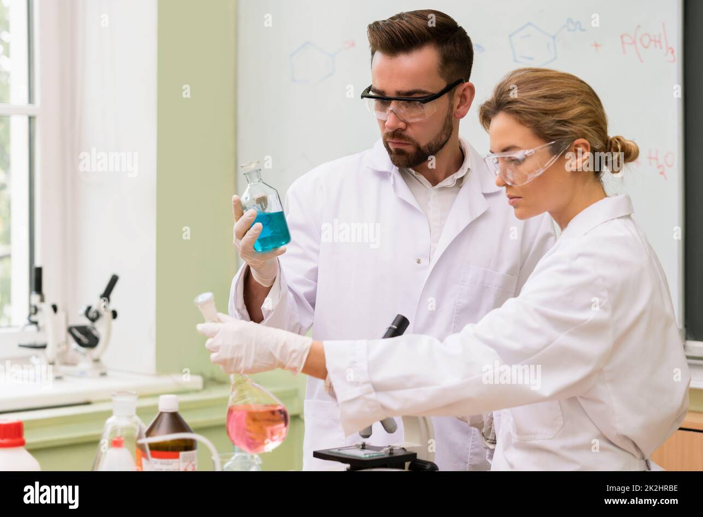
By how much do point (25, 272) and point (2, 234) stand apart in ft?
0.57

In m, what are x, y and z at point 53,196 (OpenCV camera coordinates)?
(-1.19, -0.25, 3.02)

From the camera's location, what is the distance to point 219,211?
304cm

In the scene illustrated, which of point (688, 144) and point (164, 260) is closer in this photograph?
point (688, 144)

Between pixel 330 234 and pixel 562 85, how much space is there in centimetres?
76

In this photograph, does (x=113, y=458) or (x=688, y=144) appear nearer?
(x=113, y=458)

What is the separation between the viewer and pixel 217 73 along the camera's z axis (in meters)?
3.03

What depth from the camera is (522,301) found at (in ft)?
4.34

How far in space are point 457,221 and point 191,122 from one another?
142 centimetres

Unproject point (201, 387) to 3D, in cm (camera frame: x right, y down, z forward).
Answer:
(-58, 50, 291)

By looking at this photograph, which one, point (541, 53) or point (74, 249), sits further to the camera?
point (74, 249)

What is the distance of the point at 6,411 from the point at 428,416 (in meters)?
1.57

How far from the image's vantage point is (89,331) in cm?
280

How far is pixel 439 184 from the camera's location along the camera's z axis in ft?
6.55

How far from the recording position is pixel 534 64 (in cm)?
233

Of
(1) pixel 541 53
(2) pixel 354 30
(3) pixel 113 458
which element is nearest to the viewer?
(3) pixel 113 458

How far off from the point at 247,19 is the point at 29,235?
48.6 inches

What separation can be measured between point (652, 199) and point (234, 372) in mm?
1392

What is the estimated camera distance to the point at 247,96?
3.07 m

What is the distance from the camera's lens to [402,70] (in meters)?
1.85

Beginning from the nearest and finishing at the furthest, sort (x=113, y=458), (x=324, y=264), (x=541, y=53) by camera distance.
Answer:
1. (x=113, y=458)
2. (x=324, y=264)
3. (x=541, y=53)

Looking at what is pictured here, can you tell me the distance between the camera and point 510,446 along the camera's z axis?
143 cm

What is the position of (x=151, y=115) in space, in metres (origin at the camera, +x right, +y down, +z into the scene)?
(-0.75, -0.54, 2.83)
